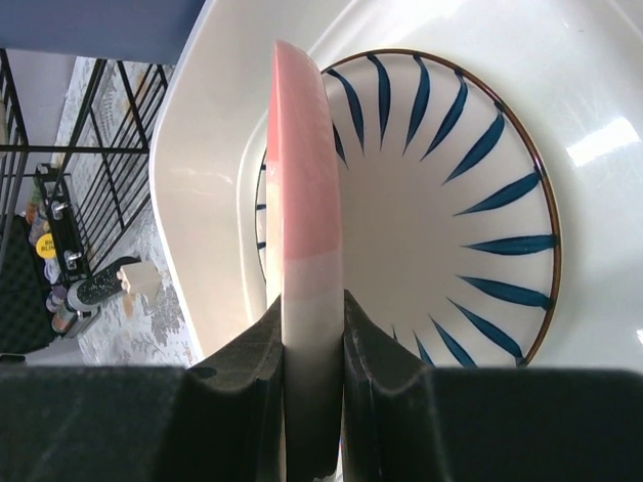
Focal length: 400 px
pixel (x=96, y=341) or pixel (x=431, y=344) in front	Pixel (x=431, y=344)
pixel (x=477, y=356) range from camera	20.0 centimeters
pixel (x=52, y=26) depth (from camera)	19.1 centimeters
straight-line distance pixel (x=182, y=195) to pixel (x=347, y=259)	12.9 centimeters
